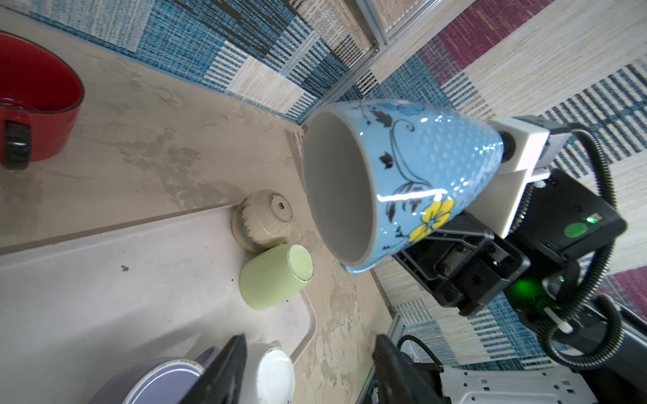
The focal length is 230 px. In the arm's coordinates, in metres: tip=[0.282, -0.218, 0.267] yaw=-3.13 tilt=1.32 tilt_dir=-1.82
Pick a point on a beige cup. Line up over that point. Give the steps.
Beige cup: pixel (262, 221)
Where the gripper would land: (156, 372)
Gap right in the image: about 0.082 m
Gap up in the image: about 0.192 m
Image right, in the arm's axes = (cos(yaw), sin(yaw)) = (cos(-3.13), sin(-3.13)) = (-1.000, -0.012)
Image up, in the arm's axes = (-sin(yaw), cos(yaw)) = (0.012, -1.000)
Move = gap right * image right + gap up * image up = 0.082 * (-1.000, -0.012) + 0.192 * (0.012, -1.000) = (-0.080, -0.193) m
New position = tip + move = (0.282, -0.218) + (-0.080, -0.193) = (0.202, -0.411) m
Length of the move = sqrt((-0.080)^2 + (-0.193)^2) = 0.209 m
Already lined up (within 0.02 m)? 0.209 >= 0.02, so no
